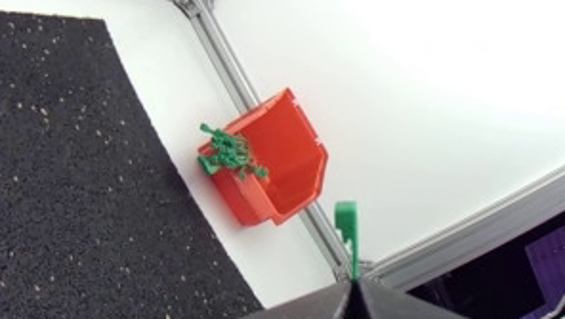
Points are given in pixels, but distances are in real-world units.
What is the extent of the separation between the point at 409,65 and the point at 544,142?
12.87 inches

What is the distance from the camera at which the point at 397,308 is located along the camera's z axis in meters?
0.075

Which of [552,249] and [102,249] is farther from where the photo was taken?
[552,249]

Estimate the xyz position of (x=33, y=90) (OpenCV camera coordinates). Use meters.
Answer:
(-0.228, -0.062, 0.344)

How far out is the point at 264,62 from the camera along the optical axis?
34.01 inches

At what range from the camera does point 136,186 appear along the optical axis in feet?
1.404

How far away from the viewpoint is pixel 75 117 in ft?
1.269

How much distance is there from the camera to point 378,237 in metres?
0.888

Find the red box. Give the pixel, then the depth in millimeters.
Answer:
(275,172), 783 millimeters

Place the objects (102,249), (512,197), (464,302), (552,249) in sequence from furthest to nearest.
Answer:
1. (552,249)
2. (464,302)
3. (512,197)
4. (102,249)

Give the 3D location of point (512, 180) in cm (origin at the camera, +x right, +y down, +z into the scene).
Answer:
(47.2, 4.2, 80.2)

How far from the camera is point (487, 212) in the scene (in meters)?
0.798

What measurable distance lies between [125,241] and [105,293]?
62 millimetres

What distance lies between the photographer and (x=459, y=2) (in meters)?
0.753

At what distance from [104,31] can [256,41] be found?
0.411 m

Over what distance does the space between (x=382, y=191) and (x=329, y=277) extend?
0.680 feet

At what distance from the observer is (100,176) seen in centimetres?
38.4
